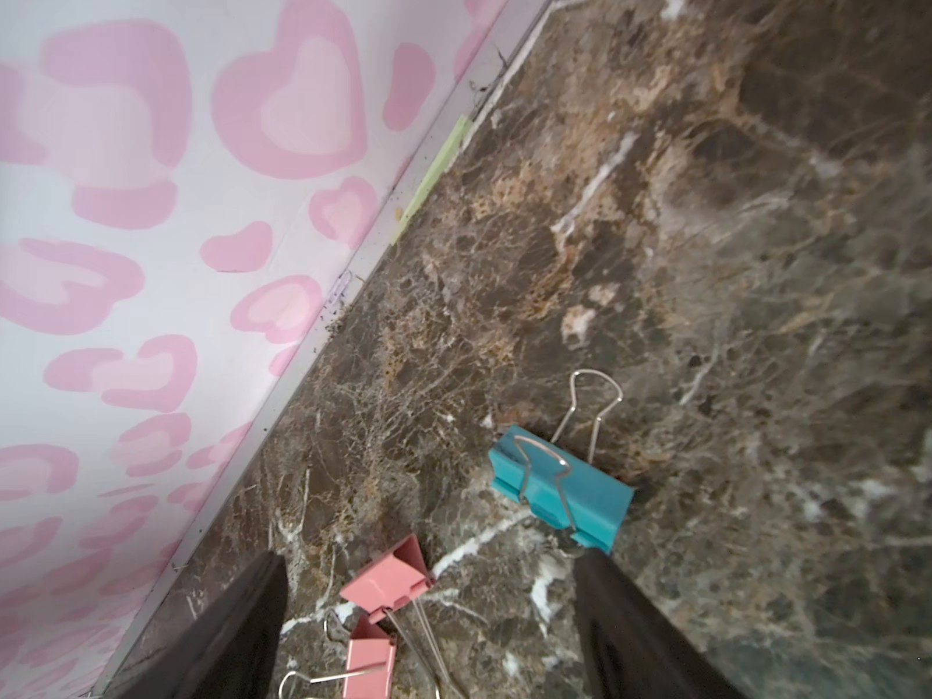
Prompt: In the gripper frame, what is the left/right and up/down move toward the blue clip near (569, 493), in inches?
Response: 2.1 in right; 0.8 in down.

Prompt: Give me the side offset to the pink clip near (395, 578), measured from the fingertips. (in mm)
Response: 16 mm left.

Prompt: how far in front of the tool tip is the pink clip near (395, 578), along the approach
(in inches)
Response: Approx. 2.7 in.

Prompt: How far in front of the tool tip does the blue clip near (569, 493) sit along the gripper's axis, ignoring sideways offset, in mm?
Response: Approx. 45 mm.

